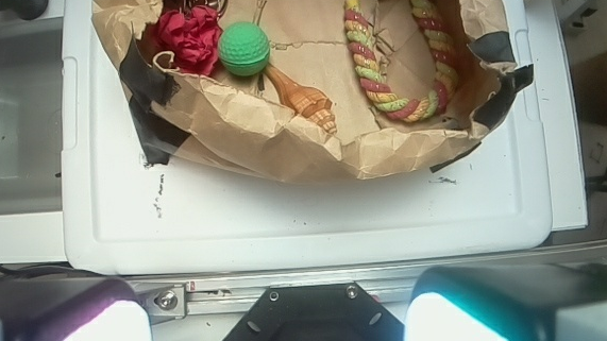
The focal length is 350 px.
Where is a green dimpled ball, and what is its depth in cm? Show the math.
Location: (243, 43)
Edge pixels: (243, 22), (243, 75)
Span in the image = 75 - 22 = 53 px
Actual span ~ 4.0 cm
Distance = focal length * actual span / span in the image = 350 * 4.0 / 53 = 26.4 cm
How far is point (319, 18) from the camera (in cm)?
30.5
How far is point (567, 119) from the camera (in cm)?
29.3
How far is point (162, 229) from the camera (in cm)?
29.2
